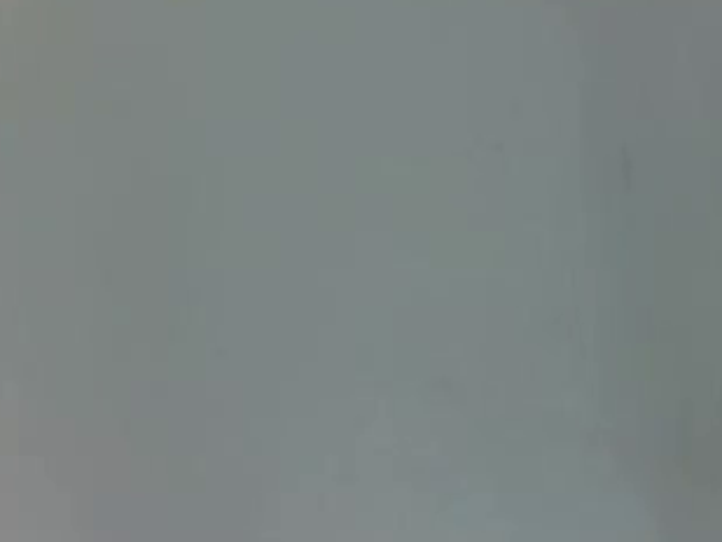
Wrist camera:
In camera coordinates, point (x=12, y=323) has a depth of 15.8 inches.
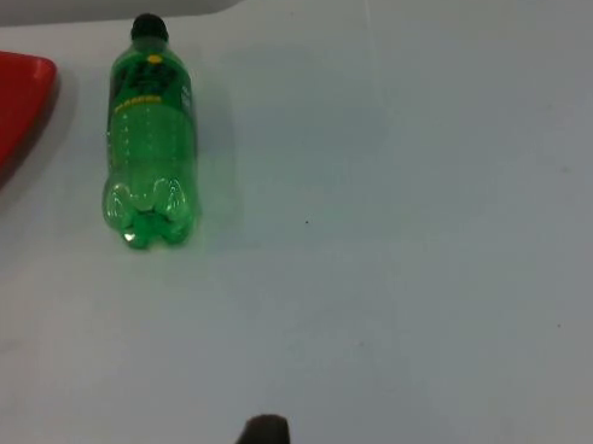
In camera coordinates, point (x=535, y=199) has a depth of 20.8 inches.
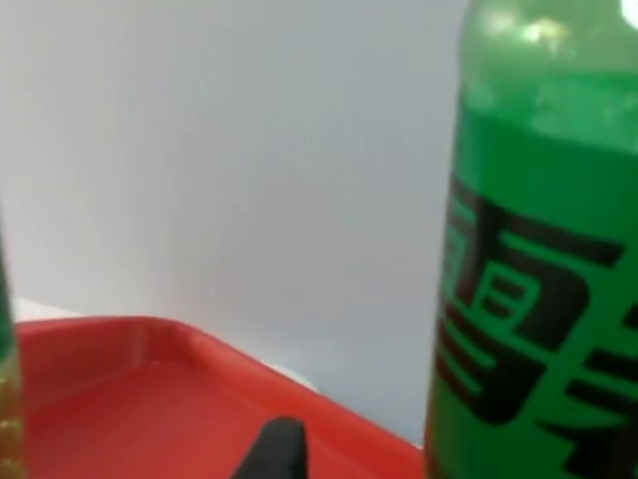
In camera coordinates, point (x=273, y=76) has a depth of 12.3 inches.
